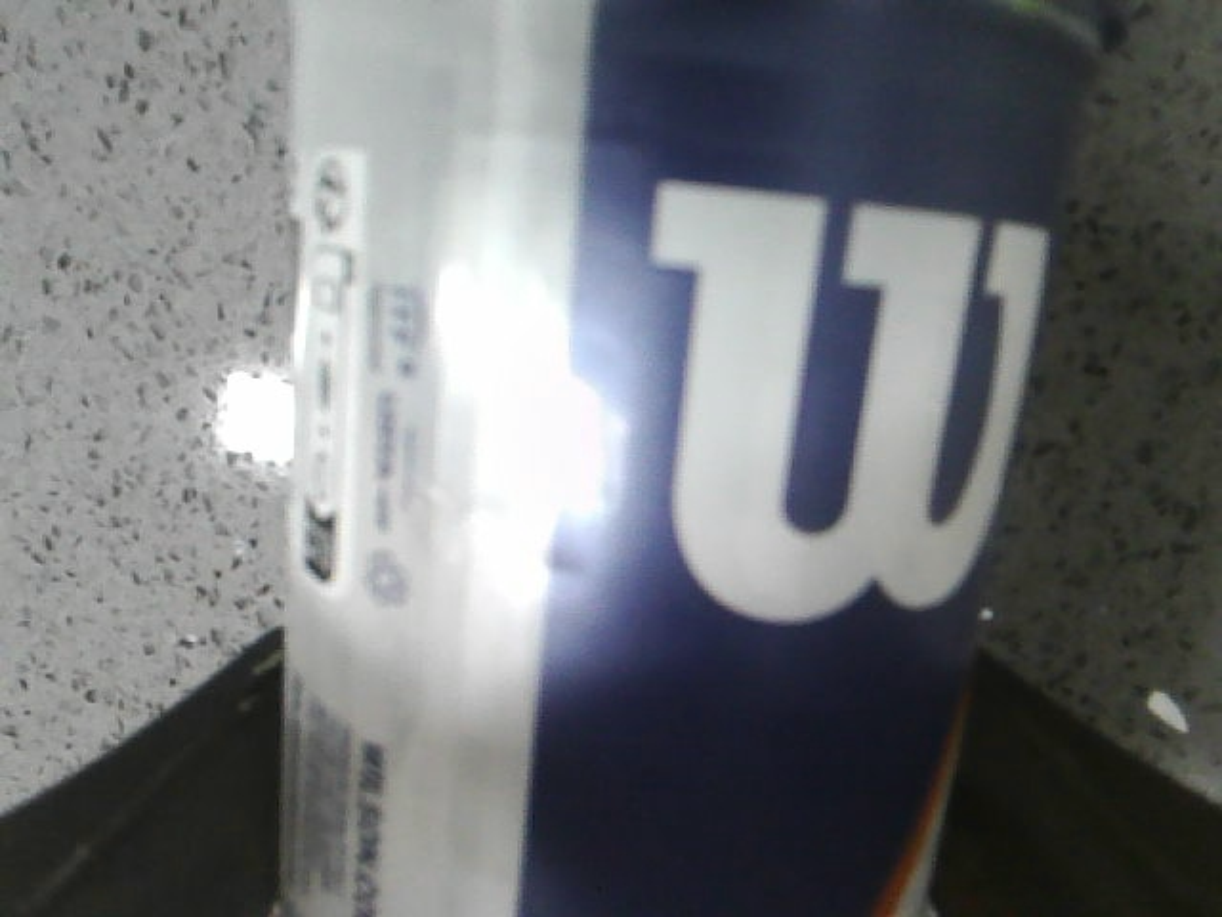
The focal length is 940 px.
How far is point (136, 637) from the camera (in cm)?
16.2
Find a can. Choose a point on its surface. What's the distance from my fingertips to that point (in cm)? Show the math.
Where the fingertips would meet: at (628, 694), depth: about 11.7 cm
Can: at (673, 281), depth: about 6.3 cm
Forward = object depth - fingertip depth = 6.3 - 11.7 = -5.4 cm
Right of the fingertips: about 0.2 cm
Down from the fingertips: about -4.2 cm
Total distance = sqrt(forward^2 + right^2 + down^2) = sqrt((-5.4)^2 + 0.2^2 + (-4.2)^2) = 6.8 cm
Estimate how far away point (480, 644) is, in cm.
7.1
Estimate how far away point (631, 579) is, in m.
0.07
